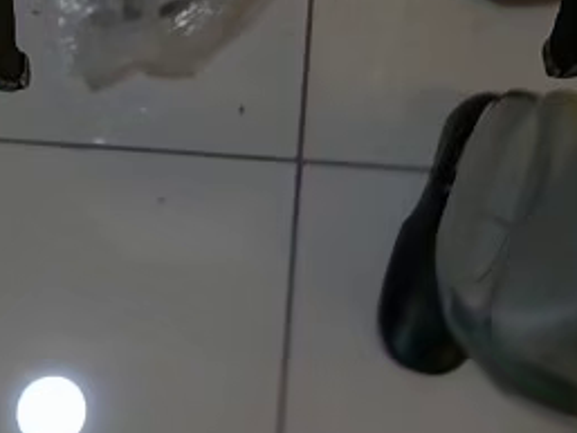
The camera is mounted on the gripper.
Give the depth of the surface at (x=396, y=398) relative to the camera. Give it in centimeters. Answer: 59.6 centimeters
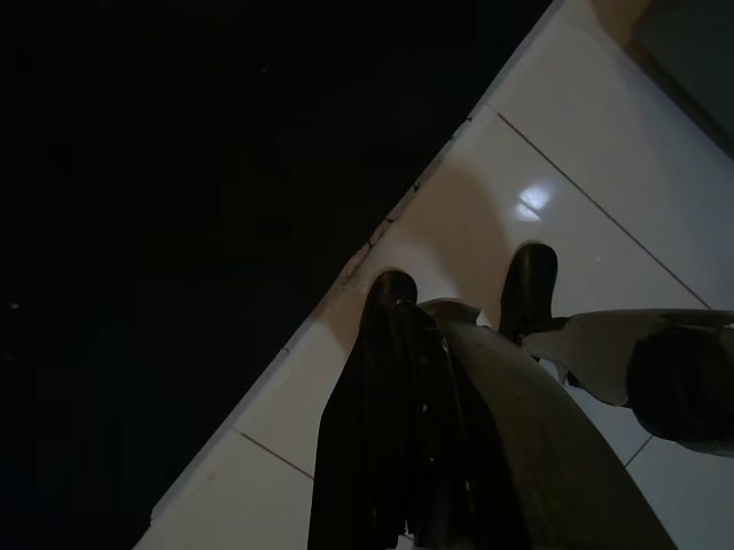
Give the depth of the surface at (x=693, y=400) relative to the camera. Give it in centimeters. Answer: 28.5 centimeters
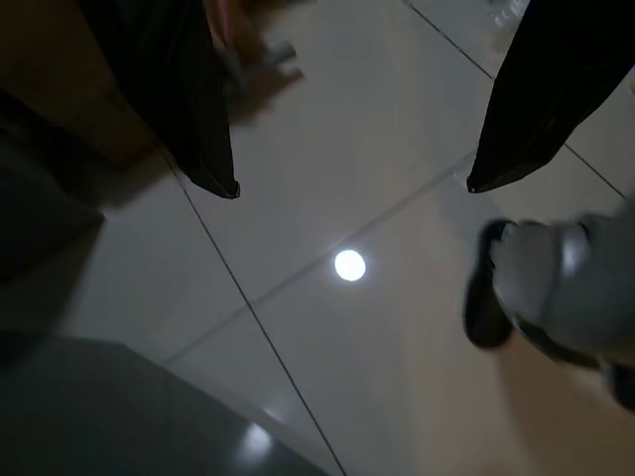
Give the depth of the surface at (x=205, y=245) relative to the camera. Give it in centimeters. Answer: 66.5 centimeters
